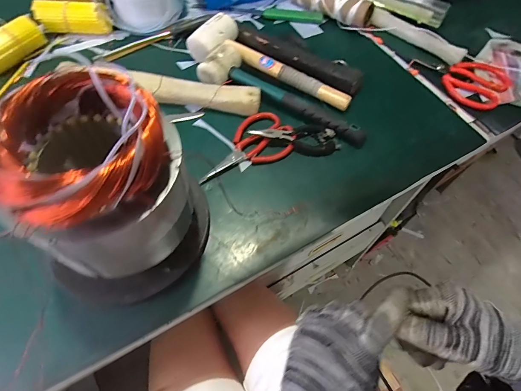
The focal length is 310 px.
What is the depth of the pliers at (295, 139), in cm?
46.7
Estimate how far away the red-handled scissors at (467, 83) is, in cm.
52.9
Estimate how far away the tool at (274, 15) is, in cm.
62.5
